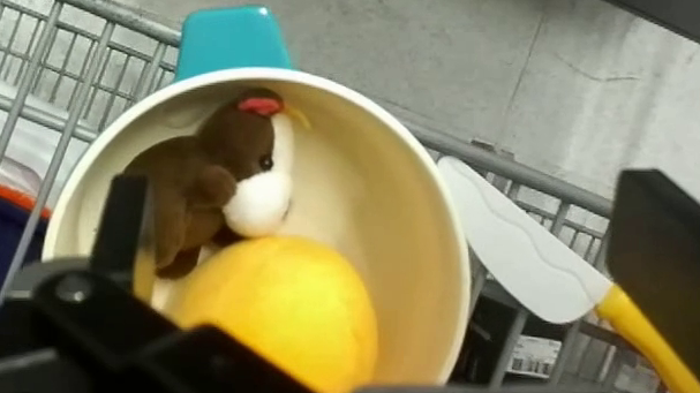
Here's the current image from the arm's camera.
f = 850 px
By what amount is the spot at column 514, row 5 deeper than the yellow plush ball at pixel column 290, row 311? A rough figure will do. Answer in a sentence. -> Depth difference is 811 mm.
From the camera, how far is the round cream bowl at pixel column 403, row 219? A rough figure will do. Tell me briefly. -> Approximately 268 mm.
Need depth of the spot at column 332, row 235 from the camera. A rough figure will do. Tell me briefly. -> Roughly 283 mm from the viewpoint.
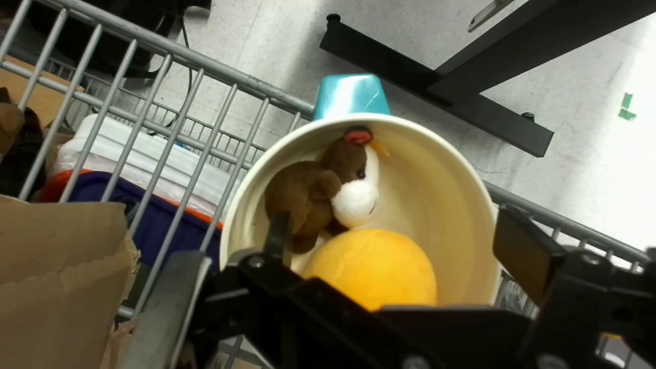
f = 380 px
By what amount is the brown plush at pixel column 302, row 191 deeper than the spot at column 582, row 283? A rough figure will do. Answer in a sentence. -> Depth difference is 79 mm.
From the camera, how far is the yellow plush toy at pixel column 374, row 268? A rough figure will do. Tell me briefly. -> Approximately 166 mm.
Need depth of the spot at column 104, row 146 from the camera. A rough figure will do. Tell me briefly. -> Roughly 589 mm from the viewpoint.
